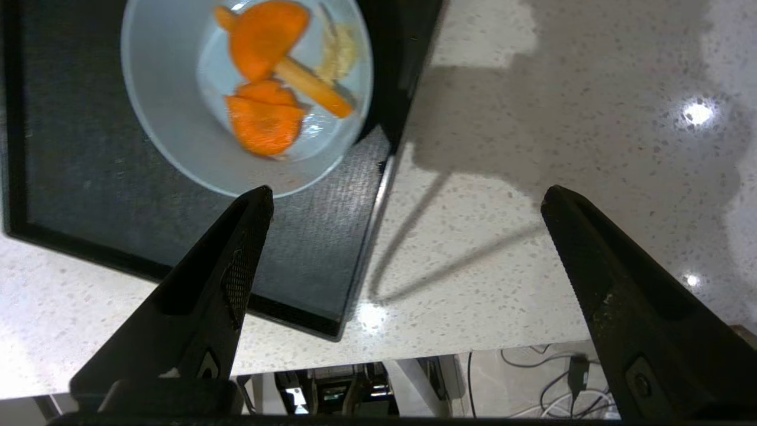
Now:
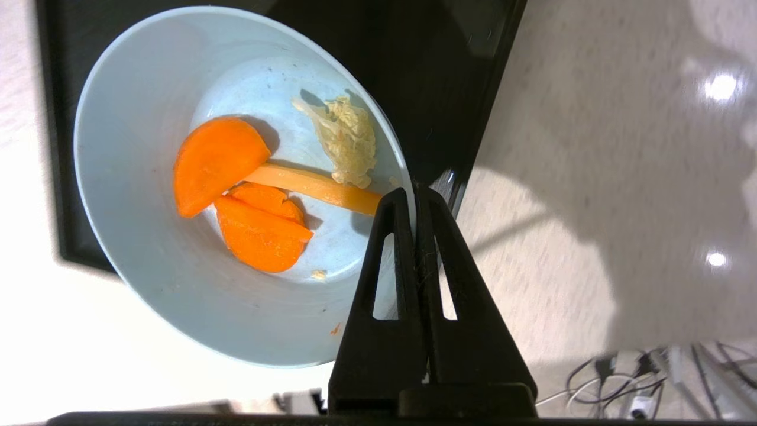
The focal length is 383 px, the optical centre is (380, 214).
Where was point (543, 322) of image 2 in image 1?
[477, 311]
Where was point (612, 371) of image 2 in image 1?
[585, 386]
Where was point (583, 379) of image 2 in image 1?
[556, 394]
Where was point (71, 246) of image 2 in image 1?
[24, 220]
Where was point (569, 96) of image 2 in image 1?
[499, 95]
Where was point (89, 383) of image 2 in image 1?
[36, 361]
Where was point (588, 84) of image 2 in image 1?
[516, 84]
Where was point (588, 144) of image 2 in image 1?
[516, 140]
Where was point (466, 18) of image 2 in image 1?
[403, 17]
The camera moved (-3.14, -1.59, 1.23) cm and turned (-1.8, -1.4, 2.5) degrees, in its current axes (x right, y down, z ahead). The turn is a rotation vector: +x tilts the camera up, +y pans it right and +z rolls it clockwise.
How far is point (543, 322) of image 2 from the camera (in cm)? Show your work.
Match in image 1: (477, 311)
Lens distortion: small
Corrected for the turn = (477, 311) rotated by (1.8, 1.4, -2.5) degrees = (490, 294)
Shift in x = 490 - 543 = -53 px
Pixels from centre = 490 - 380 = 110 px
Depth = (focal length × move right - pixels from centre × move ahead) / shift = (383 × (-3.14) - 110 × 1.23) / (-53) = (-1202.62 - 135.3) / (-53) = -1337.92 / (-53) = 25.2 cm
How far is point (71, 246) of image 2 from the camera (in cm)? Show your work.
Match in image 1: (24, 220)
Lens distortion: small
Corrected for the turn = (24, 220) rotated by (1.8, 1.4, -2.5) degrees = (42, 223)
Shift in x = 42 - 71 = -29 px
Pixels from centre = 42 - 380 = -338 px
Depth = (focal length × move right - pixels from centre × move ahead) / shift = (383 × (-3.14) - (-338) × 1.23) / (-29) = (-1202.62 - (-415.74)) / (-29) = -786.88 / (-29) = 27.1 cm
